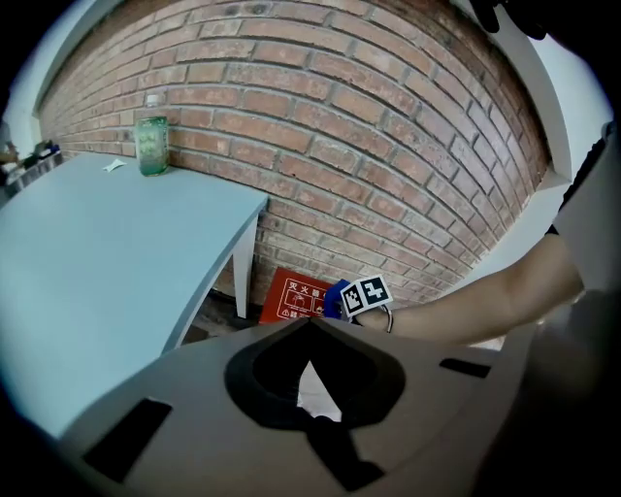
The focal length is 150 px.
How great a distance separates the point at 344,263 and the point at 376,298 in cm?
24.2

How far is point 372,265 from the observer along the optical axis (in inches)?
20.13

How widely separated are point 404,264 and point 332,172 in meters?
0.423

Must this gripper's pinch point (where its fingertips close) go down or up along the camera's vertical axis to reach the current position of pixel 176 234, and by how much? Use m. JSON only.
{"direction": "up", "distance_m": 0.074}

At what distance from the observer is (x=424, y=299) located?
646mm

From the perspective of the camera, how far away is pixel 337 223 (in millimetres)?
414

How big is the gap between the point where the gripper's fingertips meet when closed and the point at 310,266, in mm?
427

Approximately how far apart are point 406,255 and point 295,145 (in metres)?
0.489

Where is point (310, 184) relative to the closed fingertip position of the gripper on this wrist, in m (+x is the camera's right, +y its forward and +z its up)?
(-0.011, 0.239, 0.210)

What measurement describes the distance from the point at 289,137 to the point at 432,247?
558mm

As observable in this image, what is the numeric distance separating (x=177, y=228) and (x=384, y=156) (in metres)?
0.437

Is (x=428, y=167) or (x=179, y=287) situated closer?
(x=179, y=287)

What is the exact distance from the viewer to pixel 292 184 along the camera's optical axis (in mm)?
350

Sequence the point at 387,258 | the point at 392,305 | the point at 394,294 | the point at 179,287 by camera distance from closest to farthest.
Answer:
the point at 179,287 → the point at 387,258 → the point at 394,294 → the point at 392,305

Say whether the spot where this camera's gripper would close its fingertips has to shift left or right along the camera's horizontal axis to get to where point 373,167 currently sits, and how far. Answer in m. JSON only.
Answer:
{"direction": "right", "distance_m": 0.138}

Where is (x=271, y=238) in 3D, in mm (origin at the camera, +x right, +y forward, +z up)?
(-129, 465, 30)

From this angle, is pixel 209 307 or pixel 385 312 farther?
pixel 209 307

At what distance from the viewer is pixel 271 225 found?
1.426 ft

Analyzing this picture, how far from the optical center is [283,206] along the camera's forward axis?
0.390m

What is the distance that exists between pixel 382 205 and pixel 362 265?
235mm

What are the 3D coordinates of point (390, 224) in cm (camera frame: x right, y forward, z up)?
(23.4, 39.9, 6.7)

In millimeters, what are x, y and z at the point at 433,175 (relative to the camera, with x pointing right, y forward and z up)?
(316, 291, 187)

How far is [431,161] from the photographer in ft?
0.891

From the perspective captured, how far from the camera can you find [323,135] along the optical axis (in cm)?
27.3

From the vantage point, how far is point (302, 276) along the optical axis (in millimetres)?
487

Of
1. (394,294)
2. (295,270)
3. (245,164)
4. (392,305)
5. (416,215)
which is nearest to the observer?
(245,164)

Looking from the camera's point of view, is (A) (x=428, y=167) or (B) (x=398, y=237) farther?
(B) (x=398, y=237)
